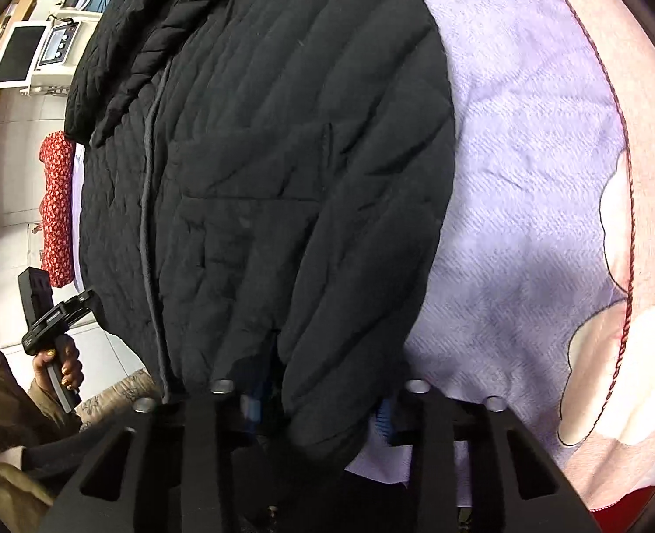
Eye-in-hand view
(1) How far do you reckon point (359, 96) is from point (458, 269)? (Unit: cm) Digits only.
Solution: 7.7
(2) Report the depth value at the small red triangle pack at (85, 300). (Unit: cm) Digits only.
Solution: not in this picture
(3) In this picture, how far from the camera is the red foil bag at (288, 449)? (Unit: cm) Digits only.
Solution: not visible
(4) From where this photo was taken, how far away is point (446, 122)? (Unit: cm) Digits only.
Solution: 8.4
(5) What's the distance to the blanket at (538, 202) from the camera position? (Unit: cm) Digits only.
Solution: 7.5
